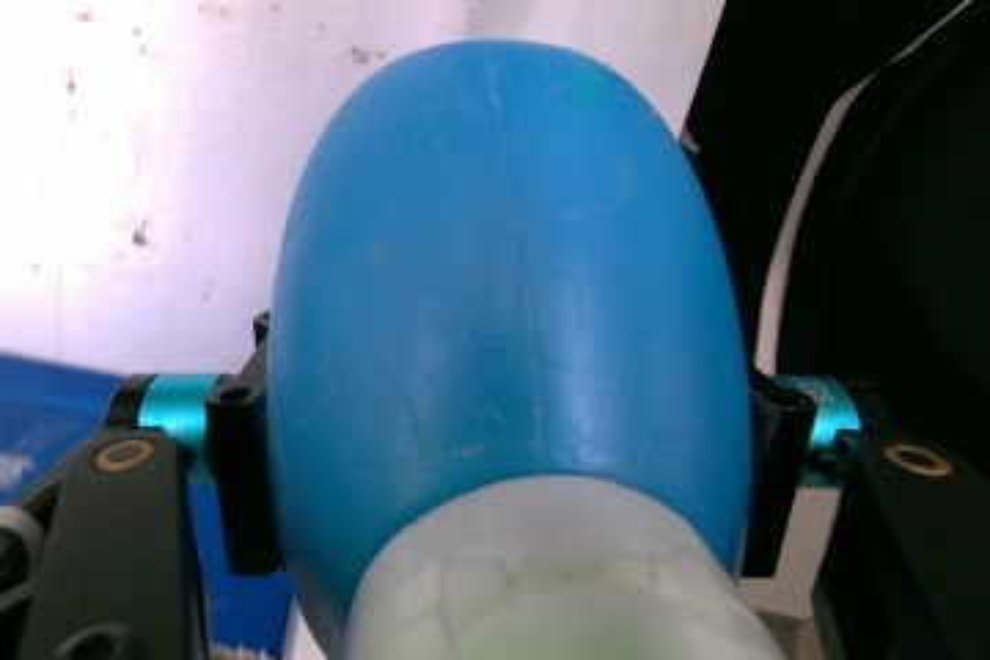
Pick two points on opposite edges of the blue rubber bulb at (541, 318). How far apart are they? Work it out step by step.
Physical span ≈ 6.3 cm
Endpoints: (268, 373), (726, 282)
Span in pixels = √((726 - 268)² + (373 - 282)²) = 467 px
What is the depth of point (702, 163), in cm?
42.7
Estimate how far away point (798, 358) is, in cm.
41.8
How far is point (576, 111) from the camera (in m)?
0.082
